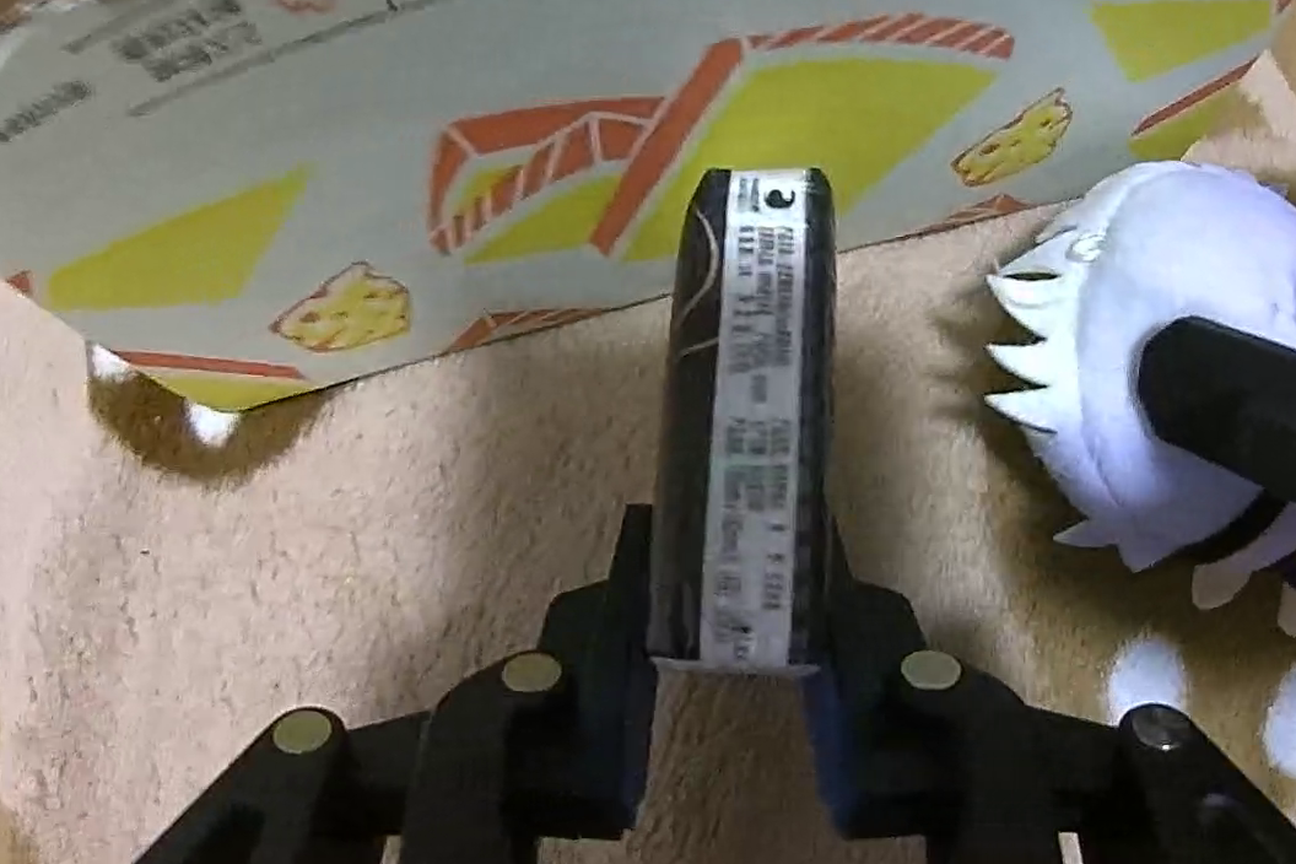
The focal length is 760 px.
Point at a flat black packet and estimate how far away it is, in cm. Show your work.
Pixel: (745, 417)
Edge pixels: (662, 417), (831, 423)
Apparent size = sqrt((831 - 662)^2 + (423 - 417)^2) = 169 px
True size: about 2.0 cm
Distance = focal length * true size / apparent size = 760 * 2.0 / 169 = 9.0 cm
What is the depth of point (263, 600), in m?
0.127
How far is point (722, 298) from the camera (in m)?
0.092
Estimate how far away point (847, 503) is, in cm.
13.8
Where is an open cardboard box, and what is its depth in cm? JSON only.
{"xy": [556, 108], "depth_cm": 9.2}
